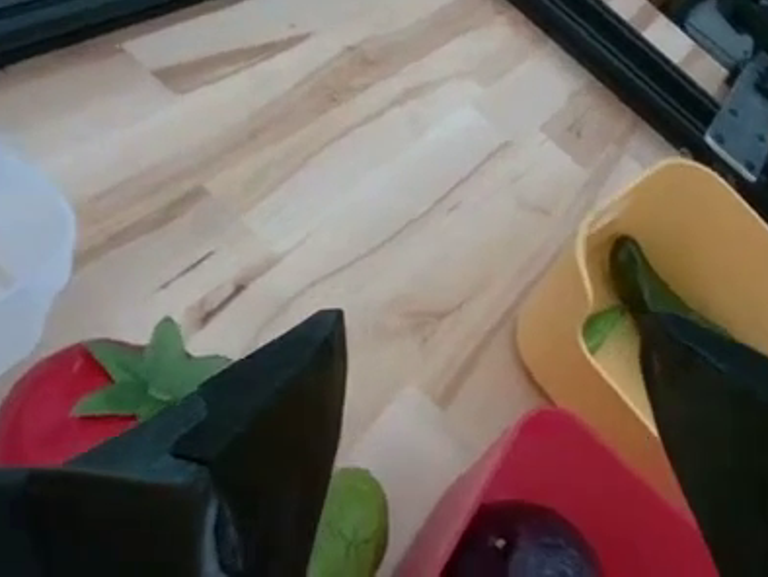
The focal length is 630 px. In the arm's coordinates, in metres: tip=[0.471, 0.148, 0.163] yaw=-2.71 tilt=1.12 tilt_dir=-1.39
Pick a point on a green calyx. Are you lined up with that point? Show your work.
Green calyx: at (154, 373)
Where the gripper would land if lowered straight down: (259, 556)
Error right in the image ~ -0.051 m
Error up in the image ~ 0.031 m
Image right, in the arm's axes = (cos(yaw), sin(yaw)) = (cos(-2.71), sin(-2.71)) = (-0.908, -0.418)
Image up, in the arm's axes = (-sin(yaw), cos(yaw)) = (0.418, -0.908)
Move = error right * image right + error up * image up = -0.051 * (-0.908, -0.418) + 0.031 * (0.418, -0.908) = (0.059, -0.007) m
Target = tip + move = (0.471, 0.148) + (0.059, -0.007) = (0.530, 0.141) m
Length of the move = sqrt(0.059**2 + (-0.007)**2) = 0.059 m
Lined up (within 0.02 m)? 0.059 >= 0.02, so no
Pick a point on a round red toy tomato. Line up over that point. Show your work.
Round red toy tomato: at (108, 381)
Where the gripper would land if lowered straight down: (259, 556)
Error right in the image ~ -0.062 m
Error up in the image ~ 0.025 m
Image right, in the arm's axes = (cos(yaw), sin(yaw)) = (cos(-2.71), sin(-2.71)) = (-0.908, -0.418)
Image up, in the arm's axes = (-sin(yaw), cos(yaw)) = (0.418, -0.908)
Move = error right * image right + error up * image up = -0.062 * (-0.908, -0.418) + 0.025 * (0.418, -0.908) = (0.067, 0.003) m
Target = tip + move = (0.471, 0.148) + (0.067, 0.003) = (0.538, 0.151) m
Length of the move = sqrt(0.067**2 + 0.003**2) = 0.067 m
Lined up before moving (within 0.02 m)? 0.067 >= 0.02, so no
